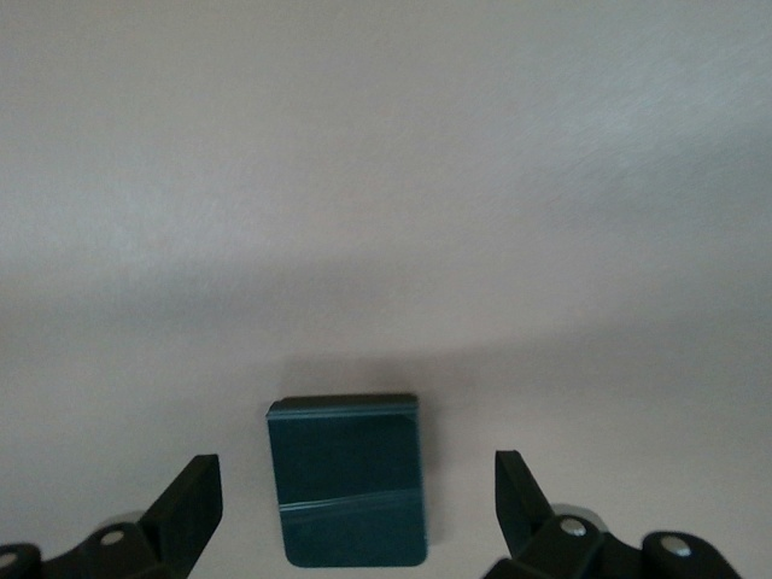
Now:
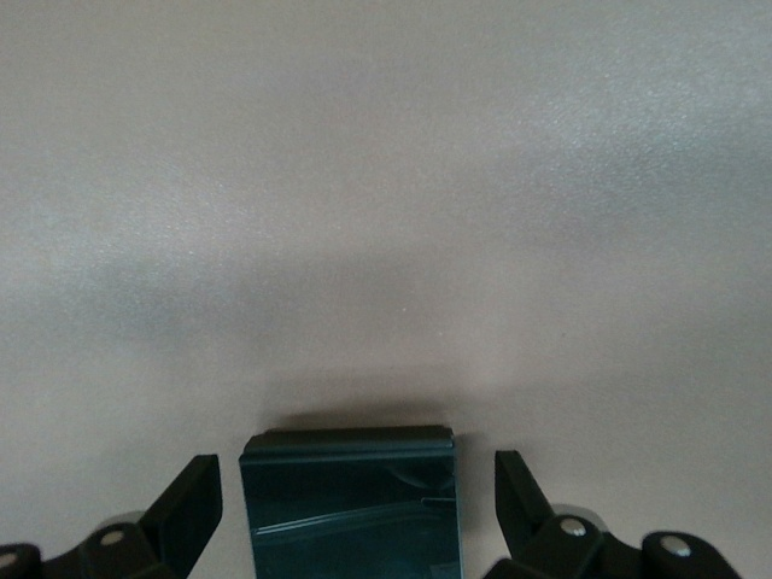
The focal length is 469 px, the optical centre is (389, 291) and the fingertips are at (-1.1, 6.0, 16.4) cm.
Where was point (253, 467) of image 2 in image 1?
[279, 421]
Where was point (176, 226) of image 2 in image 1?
[209, 238]
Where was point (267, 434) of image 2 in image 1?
[286, 400]
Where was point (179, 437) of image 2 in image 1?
[215, 401]
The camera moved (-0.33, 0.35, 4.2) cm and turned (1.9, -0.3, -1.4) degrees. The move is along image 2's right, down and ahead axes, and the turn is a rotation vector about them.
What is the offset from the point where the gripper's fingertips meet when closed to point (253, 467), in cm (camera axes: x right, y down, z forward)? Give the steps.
Same point in image 1: (279, 421)
Lens distortion: small
Corrected for the turn = (279, 421) rotated by (-1.9, 0.3, 1.4) degrees = (277, 435)
Parallax in y = 435 - 467 = -32 px
Pixels from centre = 435 - 291 = 144 px
Depth = (focal length * move down - pixels from centre * move ahead) / parallax = (469 * 0.35 - 144 * 4.2) / (-32) = (164.15 - 604.8) / (-32) = -440.65 / (-32) = 13.8 cm
Right of the camera = (x - centre x) * depth / focal length = (253 - 389) * 13.8 / 469 = -4.0 cm
Down from the camera = (y - centre y) * depth / focal length = (467 - 291) * 13.8 / 469 = 5.2 cm
From the fingertips = (right, down, depth) - fingertips = (-4.0, 5.2, 13.8) - (-1.1, 6.0, 16.4) = (-2.9, -0.8, -2.6) cm
Between the fingers? maybe
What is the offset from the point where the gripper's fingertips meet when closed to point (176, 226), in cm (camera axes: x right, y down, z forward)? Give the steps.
Same point in image 1: (209, 238)
Lens distortion: small
Corrected for the turn = (209, 238) rotated by (-1.9, 0.3, 1.4) degrees = (214, 249)
Parallax in x = 214 - 176 = 38 px
Pixels from centre = 214 - 389 = -175 px
Depth = (focal length * move right - pixels from centre * move ahead) / parallax = (469 * (-0.33) - (-175) * 4.2) / 38 = (-154.77 - (-735)) / 38 = 580.23 / 38 = 15.3 cm
Right of the camera = (x - centre x) * depth / focal length = (176 - 389) * 15.3 / 469 = -6.9 cm
Down from the camera = (y - centre y) * depth / focal length = (226 - 291) * 15.3 / 469 = -2.1 cm
From the fingertips = (right, down, depth) - fingertips = (-6.9, -2.1, 15.3) - (-1.1, 6.0, 16.4) = (-5.8, -8.1, -1.1) cm
Between the fingers? no
